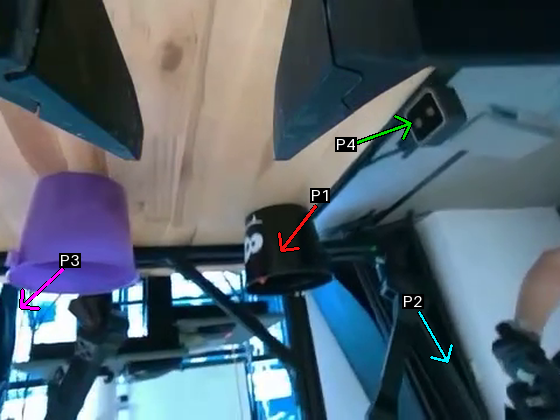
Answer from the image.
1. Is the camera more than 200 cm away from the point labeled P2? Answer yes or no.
Yes.
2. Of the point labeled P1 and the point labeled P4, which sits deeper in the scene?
The point labeled P1.
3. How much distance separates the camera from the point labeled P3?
269.7 cm.
